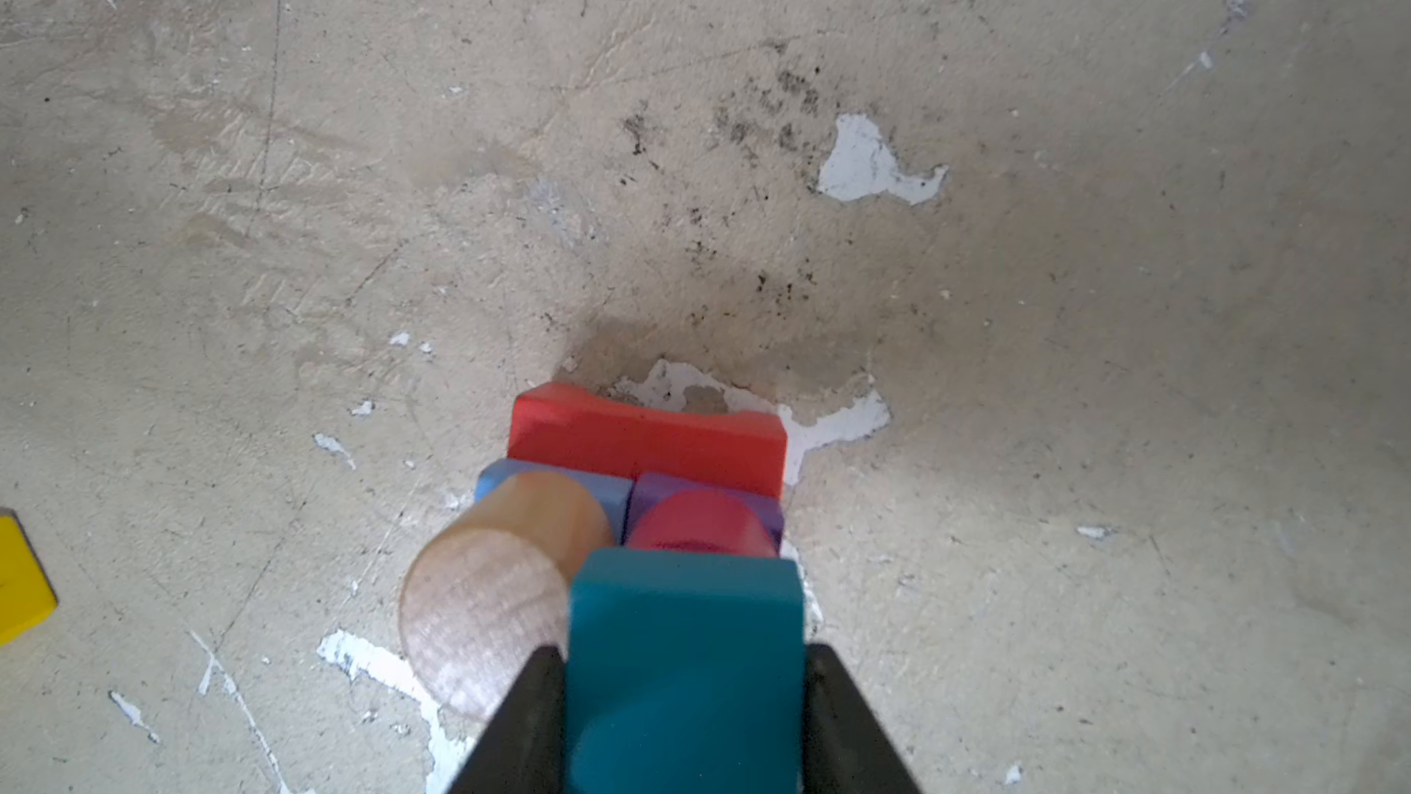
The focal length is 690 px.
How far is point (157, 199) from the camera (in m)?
0.188
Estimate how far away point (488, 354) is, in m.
0.181
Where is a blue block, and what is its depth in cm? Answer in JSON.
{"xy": [683, 671], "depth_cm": 8.5}
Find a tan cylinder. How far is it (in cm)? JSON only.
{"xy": [487, 587], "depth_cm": 10.3}
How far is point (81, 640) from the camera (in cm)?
18.8
